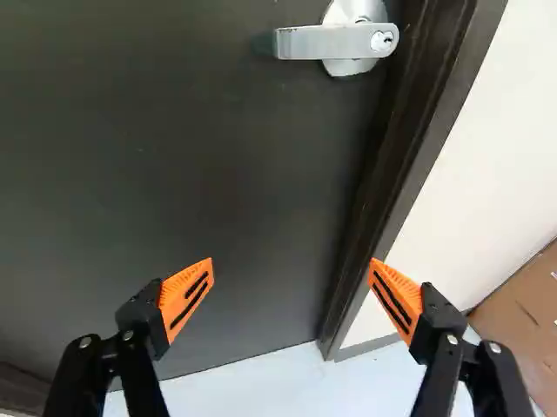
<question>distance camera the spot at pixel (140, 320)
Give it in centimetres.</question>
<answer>about 10.8 cm</answer>
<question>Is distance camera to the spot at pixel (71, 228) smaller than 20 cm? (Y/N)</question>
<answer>N</answer>
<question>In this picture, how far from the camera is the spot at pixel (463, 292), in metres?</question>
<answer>about 0.739 m</answer>
